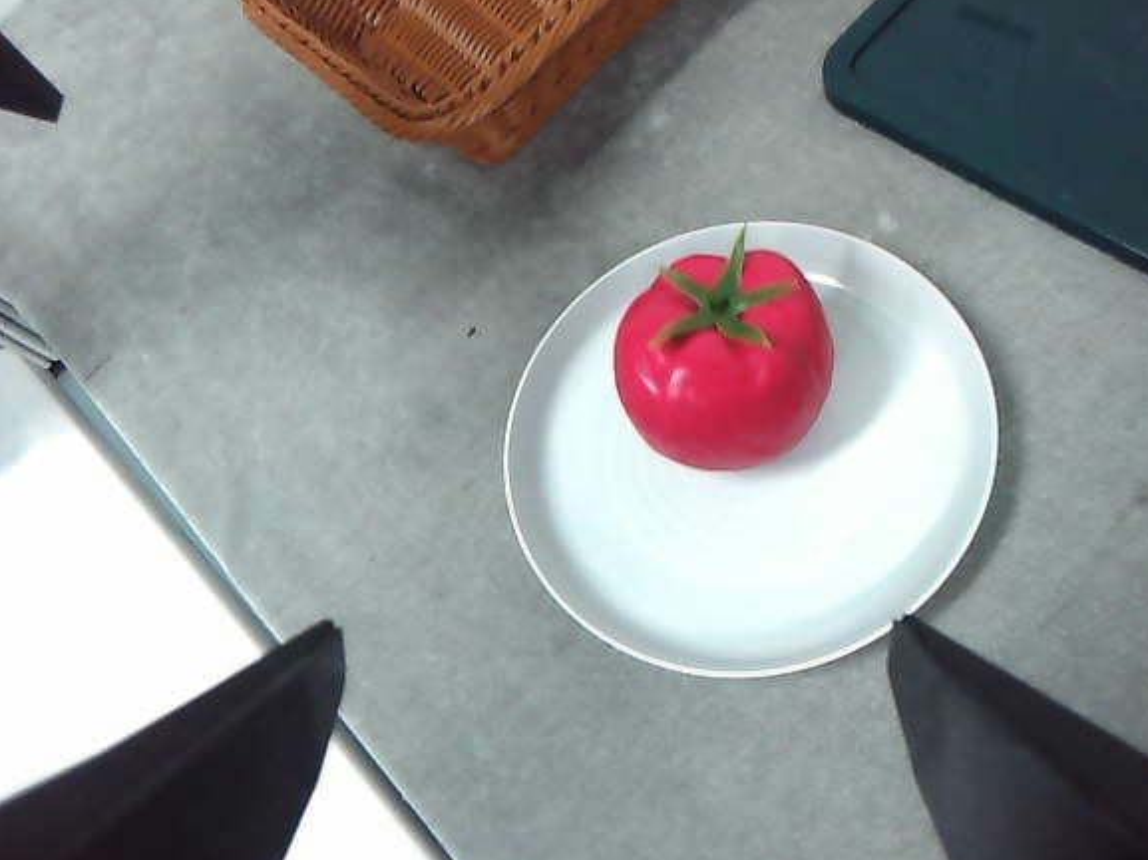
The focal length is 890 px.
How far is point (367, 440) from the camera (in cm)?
40.7
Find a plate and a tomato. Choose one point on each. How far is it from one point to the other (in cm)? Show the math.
Plate: pixel (770, 568), depth ≈ 33.1 cm
Tomato: pixel (723, 345), depth ≈ 29.5 cm
Difference across the image ≈ 8.2 cm
Depth difference = 33.1 − 29.5 = 3.6 cm
Straight-line distance = √(difference across the image² + depth difference²) = √(8.2² + 3.6²) = 9.0 cm
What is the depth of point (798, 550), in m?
0.33
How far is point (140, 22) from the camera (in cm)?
58.8
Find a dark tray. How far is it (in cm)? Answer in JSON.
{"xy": [1067, 80], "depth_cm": 37.4}
